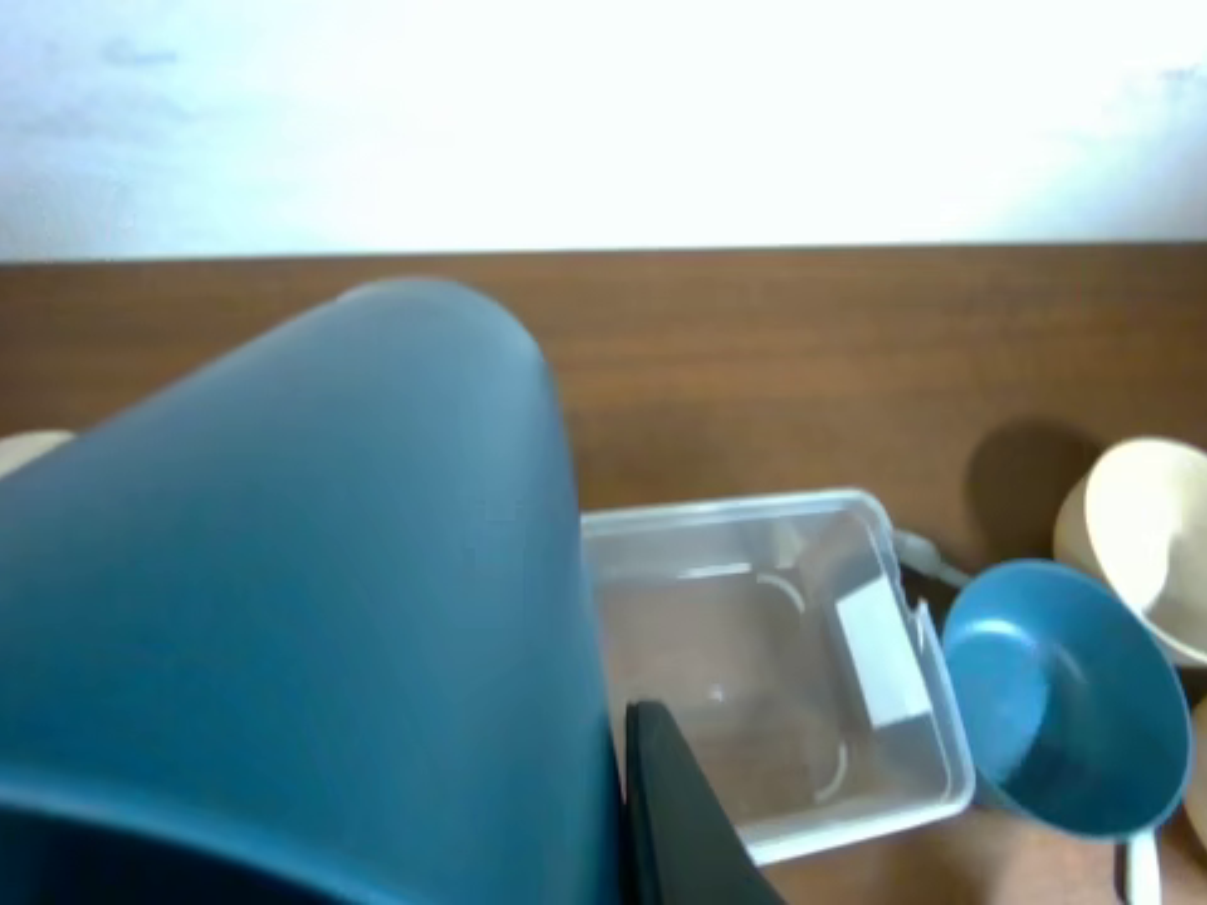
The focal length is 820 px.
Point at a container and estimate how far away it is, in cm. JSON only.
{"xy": [765, 632], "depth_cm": 54.7}
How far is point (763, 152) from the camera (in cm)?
60.8
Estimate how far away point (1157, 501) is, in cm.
63.8
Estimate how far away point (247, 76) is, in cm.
47.0
